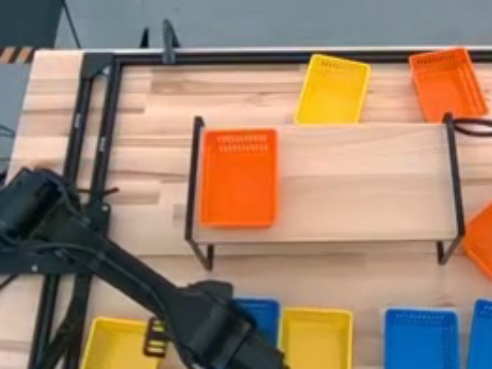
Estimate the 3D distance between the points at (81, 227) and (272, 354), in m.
0.286
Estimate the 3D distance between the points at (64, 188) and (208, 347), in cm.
24.4
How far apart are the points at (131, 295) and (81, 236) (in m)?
0.086
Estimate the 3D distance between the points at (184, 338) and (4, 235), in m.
0.227
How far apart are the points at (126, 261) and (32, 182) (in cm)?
13.8
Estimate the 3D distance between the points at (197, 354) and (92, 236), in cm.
18.0
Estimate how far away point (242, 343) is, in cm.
74.4
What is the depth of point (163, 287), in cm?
68.0
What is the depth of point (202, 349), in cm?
68.7
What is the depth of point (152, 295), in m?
0.674
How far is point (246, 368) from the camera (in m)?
0.744
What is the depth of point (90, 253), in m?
0.645
